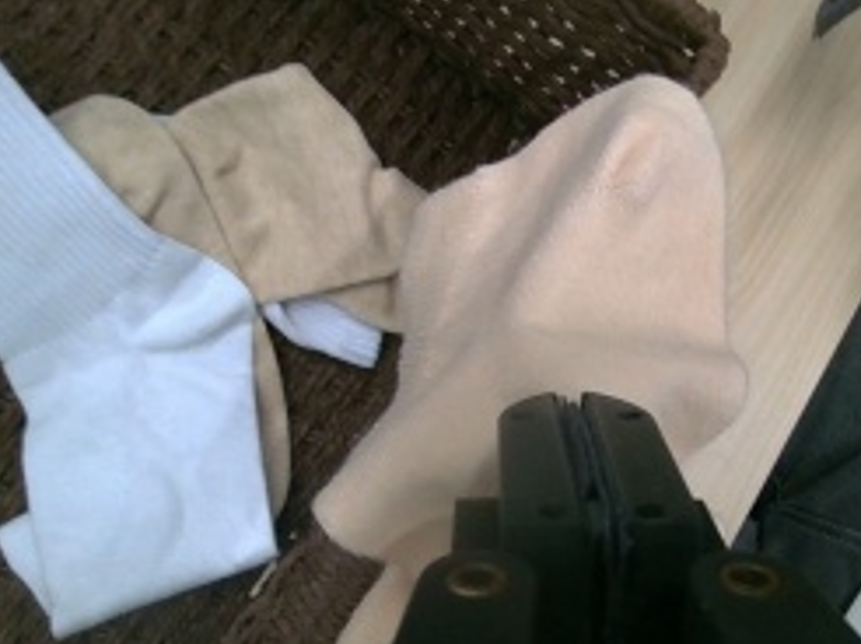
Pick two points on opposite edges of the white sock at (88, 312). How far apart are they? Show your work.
True span ≈ 18.0 cm
Endpoints: (3, 68), (184, 586)
Span in the image = sqrt((184 - 3)^2 + (586 - 68)^2) = 549 px
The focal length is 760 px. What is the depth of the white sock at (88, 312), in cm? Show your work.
Depth = focal length * true span / span in the image = 760 * 18.0 / 549 = 24.9 cm
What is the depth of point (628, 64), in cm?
25.9
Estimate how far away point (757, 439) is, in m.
0.367
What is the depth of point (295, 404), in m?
0.301
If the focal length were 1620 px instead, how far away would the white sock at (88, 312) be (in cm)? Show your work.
Depth = focal length * true span / span in the image = 1620 * 18.0 / 549 = 53.1 cm
